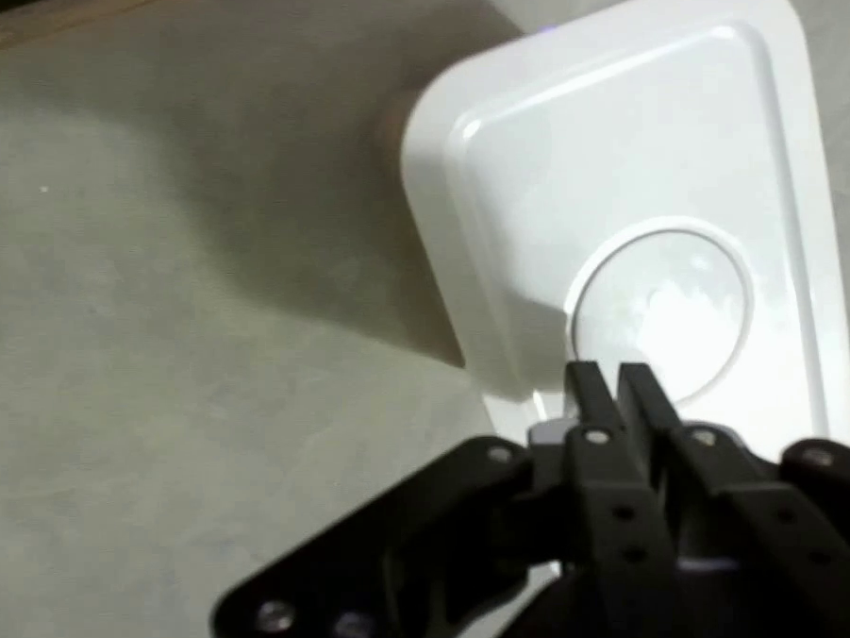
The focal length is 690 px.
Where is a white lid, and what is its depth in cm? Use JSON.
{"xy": [615, 168], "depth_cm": 17.4}
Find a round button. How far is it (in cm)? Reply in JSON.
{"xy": [661, 307], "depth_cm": 18.8}
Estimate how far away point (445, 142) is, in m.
0.16
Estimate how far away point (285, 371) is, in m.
0.34
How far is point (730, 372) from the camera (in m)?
0.20
